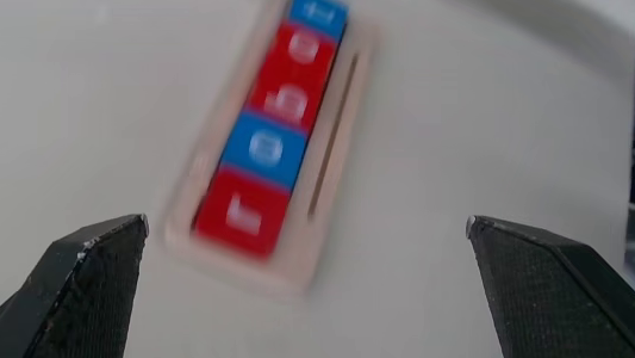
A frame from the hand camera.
Edge to edge, the blue block seen at column 263, row 148 spans 3.0 cm.
